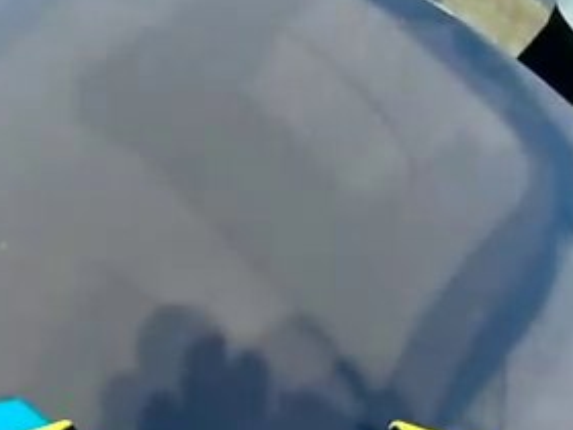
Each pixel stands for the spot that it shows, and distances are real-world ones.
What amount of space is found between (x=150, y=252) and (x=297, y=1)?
1.112ft

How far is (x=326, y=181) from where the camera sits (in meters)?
0.398

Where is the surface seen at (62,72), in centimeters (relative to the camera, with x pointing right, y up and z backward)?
(-22.7, 15.6, -39.3)

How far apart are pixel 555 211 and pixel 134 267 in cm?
46.1

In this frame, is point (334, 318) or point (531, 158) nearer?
point (334, 318)

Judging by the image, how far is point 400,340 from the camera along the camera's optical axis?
361mm

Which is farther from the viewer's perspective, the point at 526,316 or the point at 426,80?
the point at 426,80

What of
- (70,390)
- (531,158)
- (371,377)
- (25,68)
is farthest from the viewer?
(531,158)

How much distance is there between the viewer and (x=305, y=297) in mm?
359

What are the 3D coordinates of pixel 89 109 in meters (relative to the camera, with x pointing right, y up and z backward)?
(-0.188, 0.107, -0.383)

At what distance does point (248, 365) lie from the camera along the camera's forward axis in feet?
1.090

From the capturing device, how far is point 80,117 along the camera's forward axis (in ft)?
1.243

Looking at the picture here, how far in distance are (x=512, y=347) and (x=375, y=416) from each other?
164 millimetres

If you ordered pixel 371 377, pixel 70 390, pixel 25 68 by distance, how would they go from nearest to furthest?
pixel 70 390, pixel 371 377, pixel 25 68

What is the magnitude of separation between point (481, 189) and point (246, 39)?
29.3 cm

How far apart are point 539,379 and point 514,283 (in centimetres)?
10.5

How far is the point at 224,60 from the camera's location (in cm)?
42.5

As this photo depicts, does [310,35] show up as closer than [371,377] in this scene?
No

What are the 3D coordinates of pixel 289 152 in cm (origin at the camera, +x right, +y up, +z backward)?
(0.3, 5.8, -40.1)

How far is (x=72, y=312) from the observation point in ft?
1.050

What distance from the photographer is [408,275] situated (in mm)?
382

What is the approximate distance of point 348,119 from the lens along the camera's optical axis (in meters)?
0.425

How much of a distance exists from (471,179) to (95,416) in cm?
42.5
